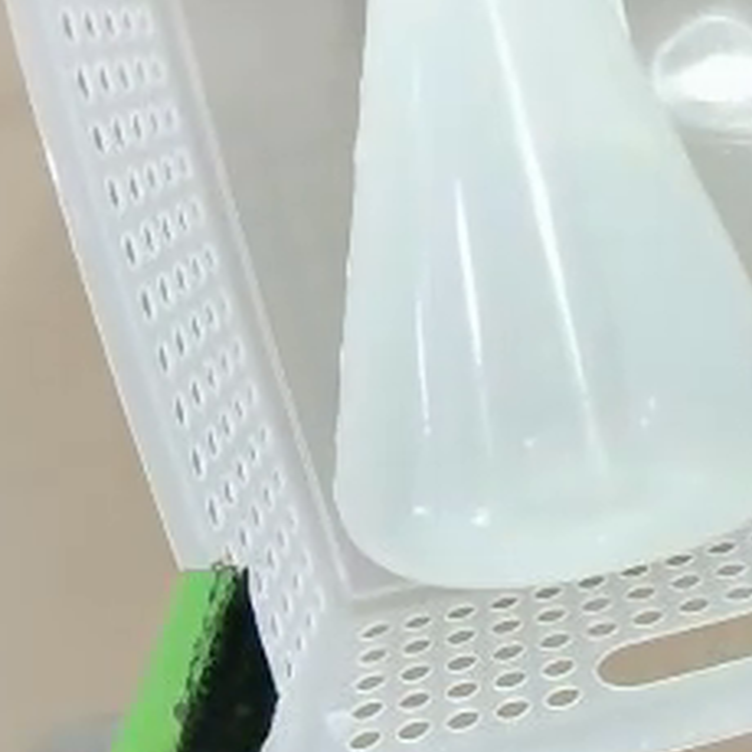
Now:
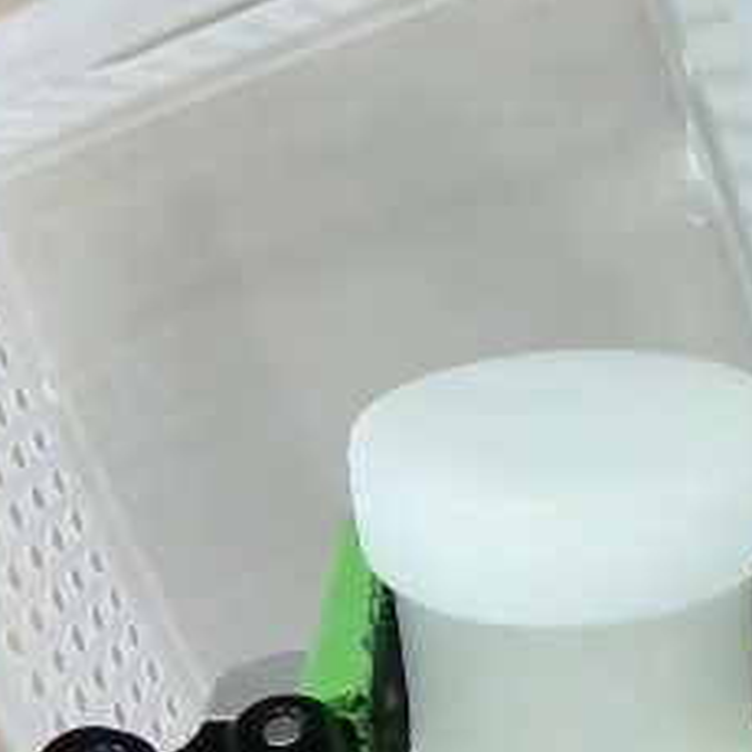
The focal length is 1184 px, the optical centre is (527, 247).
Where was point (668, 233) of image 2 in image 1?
out of view
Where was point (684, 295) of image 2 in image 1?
out of view
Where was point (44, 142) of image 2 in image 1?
out of view
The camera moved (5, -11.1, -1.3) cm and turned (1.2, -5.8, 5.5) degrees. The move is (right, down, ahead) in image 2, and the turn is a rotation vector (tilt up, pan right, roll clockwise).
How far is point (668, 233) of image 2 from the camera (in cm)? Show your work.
Same point in image 1: out of view, so can't triangulate
Estimated depth ~ 28.4 cm
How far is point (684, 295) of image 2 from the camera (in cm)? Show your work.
Same point in image 1: out of view, so can't triangulate
Estimated depth ~ 28.7 cm
